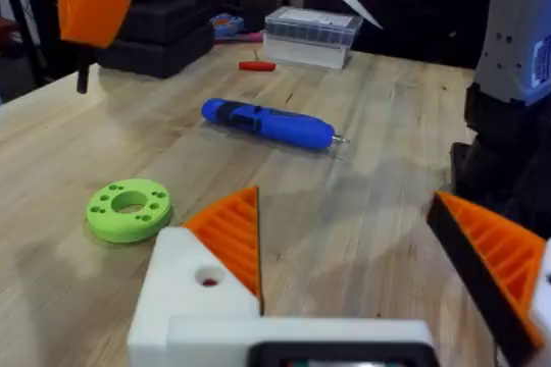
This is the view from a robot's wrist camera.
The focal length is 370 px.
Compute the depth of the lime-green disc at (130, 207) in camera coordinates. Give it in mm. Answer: approximately 421mm
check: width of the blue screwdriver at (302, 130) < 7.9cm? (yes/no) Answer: yes
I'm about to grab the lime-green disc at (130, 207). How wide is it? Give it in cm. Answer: approximately 8.4cm
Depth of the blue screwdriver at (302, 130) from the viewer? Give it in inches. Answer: approximately 20.3in
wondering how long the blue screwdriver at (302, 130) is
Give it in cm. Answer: approximately 22.8cm
